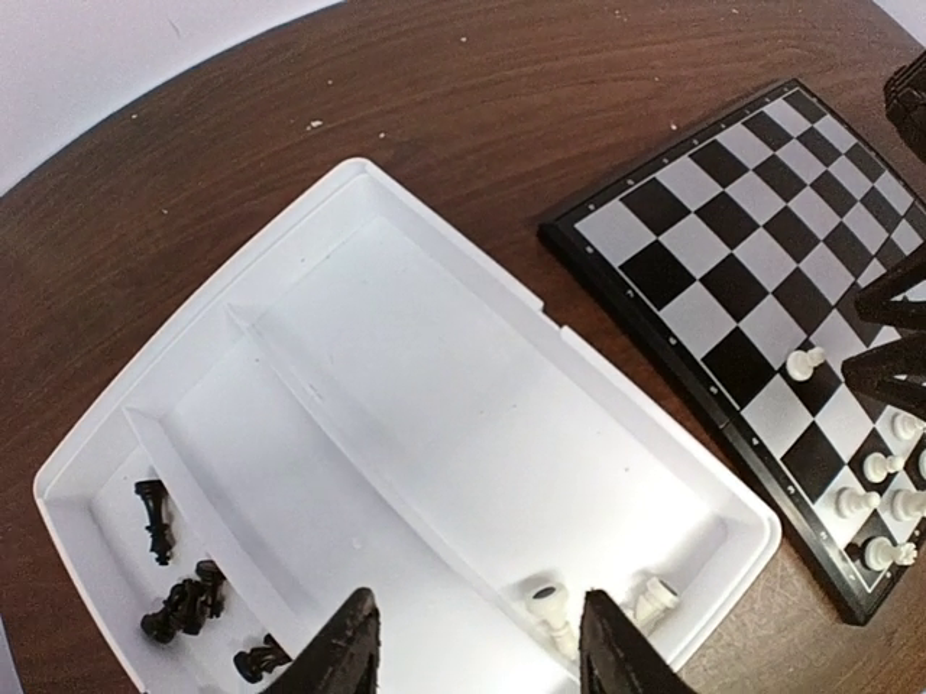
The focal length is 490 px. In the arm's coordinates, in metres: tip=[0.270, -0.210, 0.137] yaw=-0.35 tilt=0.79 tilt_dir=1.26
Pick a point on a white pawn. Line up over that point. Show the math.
White pawn: at (802, 362)
Where the gripper would land: (491, 574)
Offset right in the picture: about 0.165 m
Offset up in the picture: about 0.095 m
Picture right, in the arm's axes = (cos(yaw), sin(yaw)) = (cos(-0.35), sin(-0.35)) = (0.939, -0.343)
Picture up, in the arm's axes = (-sin(yaw), cos(yaw)) = (0.343, 0.939)
Move = offset right * picture right + offset up * picture up = 0.165 * (0.939, -0.343) + 0.095 * (0.343, 0.939) = (0.188, 0.033) m
Goal = tip + move = (0.270, -0.210) + (0.188, 0.033) = (0.458, -0.177) m
Length of the move = sqrt(0.188^2 + 0.033^2) = 0.191 m
Lined up before moving (within 0.02 m)? 0.191 >= 0.02, so no
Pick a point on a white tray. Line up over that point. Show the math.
White tray: at (362, 411)
Where the gripper would land: (491, 574)
Offset right in the picture: about -0.063 m
Offset up in the picture: about 0.077 m
Picture right, in the arm's axes = (cos(yaw), sin(yaw)) = (cos(-0.35), sin(-0.35)) = (0.939, -0.343)
Picture up, in the arm's axes = (-sin(yaw), cos(yaw)) = (0.343, 0.939)
Move = offset right * picture right + offset up * picture up = -0.063 * (0.939, -0.343) + 0.077 * (0.343, 0.939) = (-0.033, 0.094) m
Goal = tip + move = (0.270, -0.210) + (-0.033, 0.094) = (0.237, -0.116) m
Length of the move = sqrt((-0.033)^2 + 0.094^2) = 0.100 m
Lined up before moving (within 0.02 m)? 0.100 >= 0.02, so no
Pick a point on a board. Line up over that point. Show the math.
Board: at (734, 245)
Where the gripper would land: (491, 574)
Offset right in the picture: about 0.138 m
Offset up in the picture: about 0.165 m
Picture right, in the arm's axes = (cos(yaw), sin(yaw)) = (cos(-0.35), sin(-0.35)) = (0.939, -0.343)
Picture up, in the arm's axes = (-sin(yaw), cos(yaw)) = (0.343, 0.939)
Move = offset right * picture right + offset up * picture up = 0.138 * (0.939, -0.343) + 0.165 * (0.343, 0.939) = (0.186, 0.108) m
Goal = tip + move = (0.270, -0.210) + (0.186, 0.108) = (0.456, -0.102) m
Length of the move = sqrt(0.186^2 + 0.108^2) = 0.215 m
Lined up before moving (within 0.02 m)? 0.215 >= 0.02, so no
